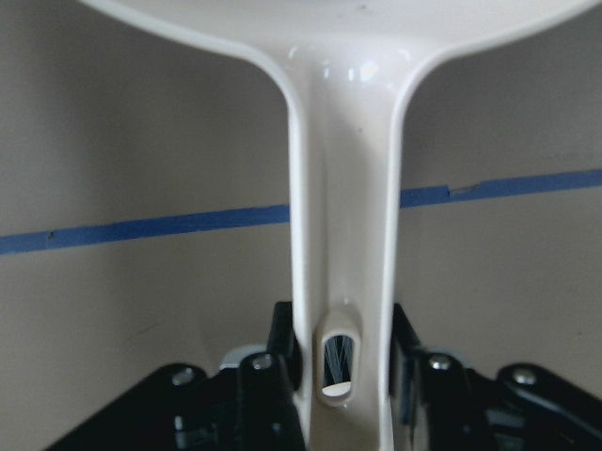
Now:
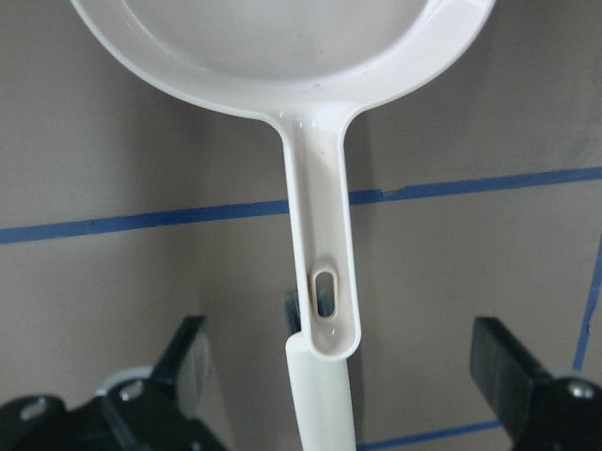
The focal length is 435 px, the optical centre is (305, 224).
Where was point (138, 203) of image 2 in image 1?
[110, 208]
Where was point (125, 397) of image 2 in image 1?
on the gripper
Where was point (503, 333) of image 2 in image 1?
on the gripper
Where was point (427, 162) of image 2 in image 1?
[516, 146]
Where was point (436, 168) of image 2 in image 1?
[528, 155]
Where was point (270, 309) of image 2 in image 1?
hidden
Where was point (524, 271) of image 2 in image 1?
out of view
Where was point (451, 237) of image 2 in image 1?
[540, 248]
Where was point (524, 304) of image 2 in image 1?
out of view
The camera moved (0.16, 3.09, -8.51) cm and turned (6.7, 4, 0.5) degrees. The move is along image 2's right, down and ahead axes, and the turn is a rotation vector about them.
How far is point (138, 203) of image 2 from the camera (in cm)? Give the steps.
Match in image 1: (110, 208)
Lens distortion: small
Without the rotation = (110, 208) rotated by (-6.7, -4, -0.5) degrees = (72, 261)
Shift in x = 72 − 138 = -66 px
Pixels from centre = 72 − 305 = -233 px
Depth = (focal length × move right − pixels from centre × move ahead) / shift = (435 × 0.16 − (-233) × (-8.51)) / (-66) = (69.6 − 1982.83) / (-66) = -1913.23 / (-66) = 29.0 cm
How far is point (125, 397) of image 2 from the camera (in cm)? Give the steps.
Match in image 1: it moves with the camera, so can't triangulate
Depth by eye ≈ 9.5 cm
